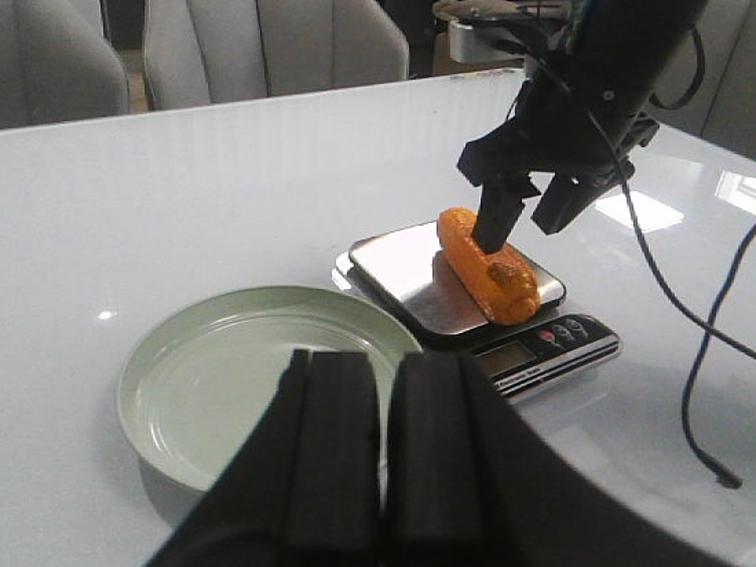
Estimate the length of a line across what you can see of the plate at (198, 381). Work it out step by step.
Real span: about 19.4 cm
Edges: (123, 424), (400, 324)
Span in pixels = sqrt((400 - 123)^2 + (424 - 324)^2) = 294 px
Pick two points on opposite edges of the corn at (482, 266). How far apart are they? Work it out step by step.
Real span: about 4.7 cm
Edges: (461, 282), (511, 246)
Span in pixels = sqrt((511 - 461)^2 + (282 - 246)^2) = 62 px
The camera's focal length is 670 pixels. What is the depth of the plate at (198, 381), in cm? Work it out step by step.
Distance from the camera = focal length * real span / span in pixels = 670 * 19.4 / 294 = 44.2 cm
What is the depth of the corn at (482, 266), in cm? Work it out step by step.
Distance from the camera = focal length * real span / span in pixels = 670 * 4.7 / 62 = 50.8 cm
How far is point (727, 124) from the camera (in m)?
1.204
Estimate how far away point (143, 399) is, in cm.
42.5
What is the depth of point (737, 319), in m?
0.582
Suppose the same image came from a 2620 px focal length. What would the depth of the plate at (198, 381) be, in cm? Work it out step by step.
Distance from the camera = focal length * real span / span in pixels = 2620 * 19.4 / 294 = 172.9 cm
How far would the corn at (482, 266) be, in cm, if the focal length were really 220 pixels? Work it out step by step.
Distance from the camera = focal length * real span / span in pixels = 220 * 4.7 / 62 = 16.7 cm
